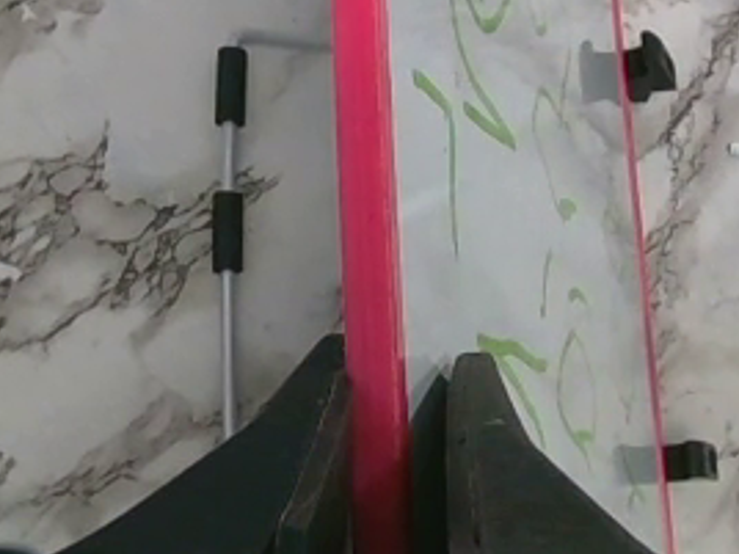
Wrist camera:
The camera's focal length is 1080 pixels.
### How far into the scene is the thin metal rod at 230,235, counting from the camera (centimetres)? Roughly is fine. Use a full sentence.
From the viewpoint of this photo, the thin metal rod at 230,235 is 36 centimetres away.

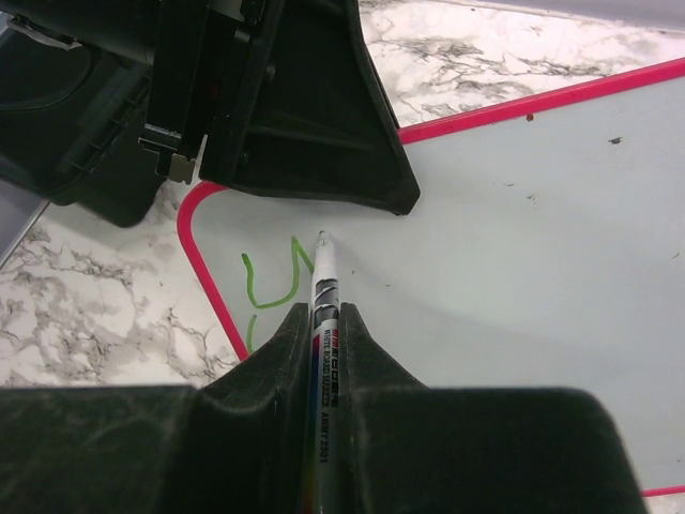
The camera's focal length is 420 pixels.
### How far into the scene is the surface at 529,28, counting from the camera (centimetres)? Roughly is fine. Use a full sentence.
From the viewpoint of this photo, the surface at 529,28 is 49 centimetres away.

